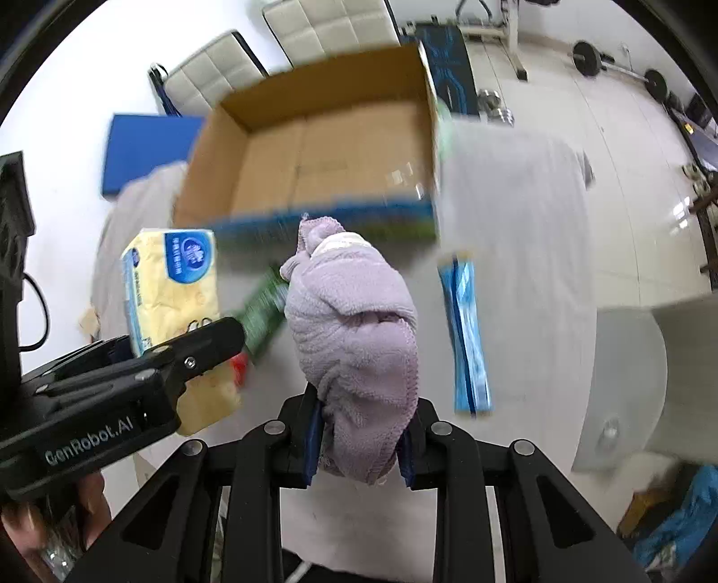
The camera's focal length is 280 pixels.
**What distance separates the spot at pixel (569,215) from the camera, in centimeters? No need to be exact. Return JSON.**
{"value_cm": 23}

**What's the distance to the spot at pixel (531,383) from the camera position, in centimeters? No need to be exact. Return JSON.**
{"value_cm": 22}

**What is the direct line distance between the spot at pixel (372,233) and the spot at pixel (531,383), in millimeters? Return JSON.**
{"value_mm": 226}

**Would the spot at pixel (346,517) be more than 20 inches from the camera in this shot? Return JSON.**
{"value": false}

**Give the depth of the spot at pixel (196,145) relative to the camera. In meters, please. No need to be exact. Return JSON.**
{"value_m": 0.33}

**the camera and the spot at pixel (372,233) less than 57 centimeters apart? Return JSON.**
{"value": true}

